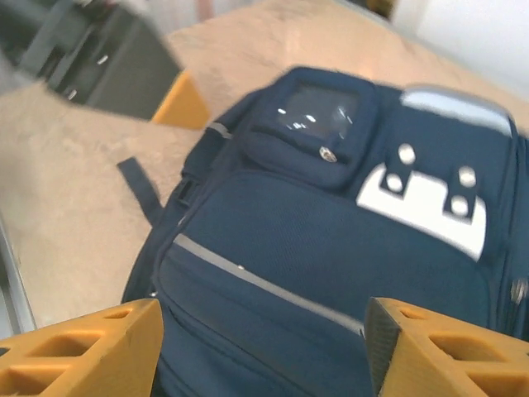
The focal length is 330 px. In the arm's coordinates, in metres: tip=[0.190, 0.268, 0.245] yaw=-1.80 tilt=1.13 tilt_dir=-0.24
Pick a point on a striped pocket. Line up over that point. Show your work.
Striped pocket: at (273, 282)
Where the gripper would land: (260, 389)
Offset right in the picture ≈ 0.008 m
Offset up in the picture ≈ 0.070 m
Picture right, in the arm's axes = (cos(yaw), sin(yaw)) = (cos(-1.80), sin(-1.80)) = (-0.227, -0.974)
Picture up, in the arm's axes = (-sin(yaw), cos(yaw)) = (0.974, -0.227)
Move = offset right × picture right + offset up × picture up = 0.008 × (-0.227, -0.974) + 0.070 × (0.974, -0.227) = (0.066, -0.024) m
Goal = tip + move = (0.190, 0.268) + (0.066, -0.024) = (0.256, 0.244) m
Distance to move = √(0.066² + (-0.024)²) = 0.070 m
Lined up before moving (within 0.02 m)? 0.070 ≥ 0.02, so no
